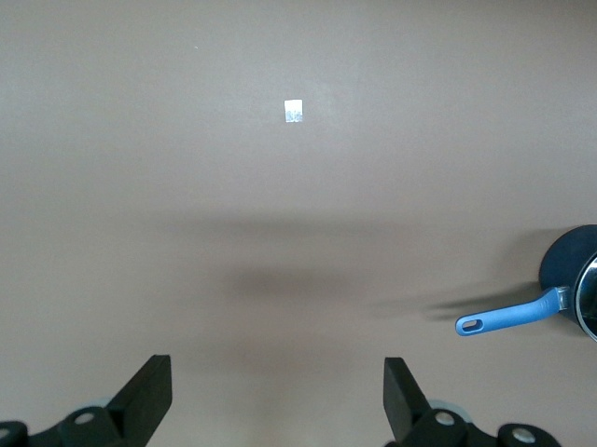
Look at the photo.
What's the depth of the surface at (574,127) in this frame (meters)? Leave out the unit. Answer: 0.526
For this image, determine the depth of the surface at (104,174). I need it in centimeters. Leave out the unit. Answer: 53.2
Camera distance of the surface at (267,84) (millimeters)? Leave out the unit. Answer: 507
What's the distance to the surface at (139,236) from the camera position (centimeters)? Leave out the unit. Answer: 55.4
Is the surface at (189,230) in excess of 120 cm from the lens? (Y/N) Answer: N
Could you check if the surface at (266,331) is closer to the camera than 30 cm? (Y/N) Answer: N
